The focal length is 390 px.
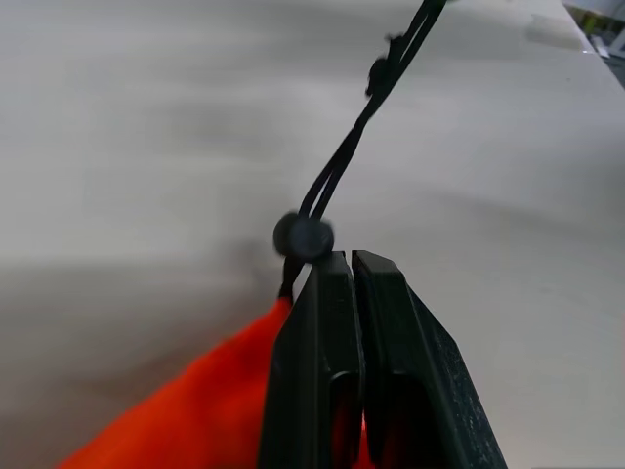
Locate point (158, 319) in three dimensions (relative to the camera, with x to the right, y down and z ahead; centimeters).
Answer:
(-4.3, 2.3, 10.8)

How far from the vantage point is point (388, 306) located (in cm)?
7.0

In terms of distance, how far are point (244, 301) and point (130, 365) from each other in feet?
0.113

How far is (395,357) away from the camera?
0.062 meters

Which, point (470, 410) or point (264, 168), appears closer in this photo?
point (470, 410)

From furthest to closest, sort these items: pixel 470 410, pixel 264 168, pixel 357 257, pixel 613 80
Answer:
1. pixel 613 80
2. pixel 264 168
3. pixel 357 257
4. pixel 470 410

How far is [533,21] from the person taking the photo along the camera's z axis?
30.0 centimetres

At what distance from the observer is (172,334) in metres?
0.106

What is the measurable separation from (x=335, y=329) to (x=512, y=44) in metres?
0.285

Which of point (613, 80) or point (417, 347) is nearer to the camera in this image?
point (417, 347)

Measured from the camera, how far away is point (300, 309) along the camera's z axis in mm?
73

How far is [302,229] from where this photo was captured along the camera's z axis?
96 mm

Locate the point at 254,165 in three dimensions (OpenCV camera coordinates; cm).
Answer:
(-2.2, -2.8, 14.9)

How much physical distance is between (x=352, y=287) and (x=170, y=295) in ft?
0.204

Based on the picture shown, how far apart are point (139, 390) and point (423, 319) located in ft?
0.237

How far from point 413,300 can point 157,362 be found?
0.226 ft

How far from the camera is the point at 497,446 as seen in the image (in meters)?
0.055

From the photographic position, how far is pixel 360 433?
0.210 feet

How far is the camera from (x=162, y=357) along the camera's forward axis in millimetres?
101

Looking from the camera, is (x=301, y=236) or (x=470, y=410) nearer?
(x=470, y=410)

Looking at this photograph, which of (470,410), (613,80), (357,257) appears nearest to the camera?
(470,410)

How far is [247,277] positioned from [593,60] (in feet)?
1.009

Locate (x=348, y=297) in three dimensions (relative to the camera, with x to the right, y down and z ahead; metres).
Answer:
(0.007, 0.011, 0.073)
